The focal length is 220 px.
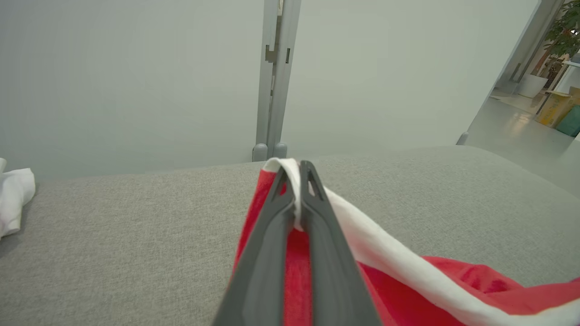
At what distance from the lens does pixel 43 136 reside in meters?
0.430

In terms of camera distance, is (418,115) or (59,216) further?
(418,115)

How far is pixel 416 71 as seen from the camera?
713 mm

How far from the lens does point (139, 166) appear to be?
0.538m

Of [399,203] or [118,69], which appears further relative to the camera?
[118,69]

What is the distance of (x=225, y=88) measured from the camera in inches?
20.52

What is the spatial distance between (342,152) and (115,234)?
0.681 meters

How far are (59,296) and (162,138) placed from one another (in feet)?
1.401

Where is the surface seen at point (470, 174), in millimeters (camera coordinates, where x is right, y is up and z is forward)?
(344, -35, 410)

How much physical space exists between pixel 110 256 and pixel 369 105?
28.35 inches

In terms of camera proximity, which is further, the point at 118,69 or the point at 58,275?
the point at 118,69

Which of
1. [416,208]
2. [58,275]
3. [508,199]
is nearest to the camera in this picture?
[58,275]

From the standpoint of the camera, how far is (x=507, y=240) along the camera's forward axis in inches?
10.44

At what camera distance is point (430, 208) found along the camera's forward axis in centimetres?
29.7

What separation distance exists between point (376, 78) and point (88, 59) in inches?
27.59

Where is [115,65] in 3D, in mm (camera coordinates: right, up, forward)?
(-340, 179, 419)

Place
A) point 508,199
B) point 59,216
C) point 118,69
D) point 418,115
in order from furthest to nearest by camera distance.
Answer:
point 418,115, point 118,69, point 508,199, point 59,216

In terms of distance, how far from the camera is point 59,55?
37.7 centimetres

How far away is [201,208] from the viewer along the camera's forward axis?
24.3 cm

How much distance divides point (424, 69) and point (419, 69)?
0.067 feet

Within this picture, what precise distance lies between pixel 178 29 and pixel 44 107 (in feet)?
1.006

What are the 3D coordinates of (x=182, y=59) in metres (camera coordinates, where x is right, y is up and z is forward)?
(-0.223, 0.204, 0.457)

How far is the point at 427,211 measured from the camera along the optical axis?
291 millimetres
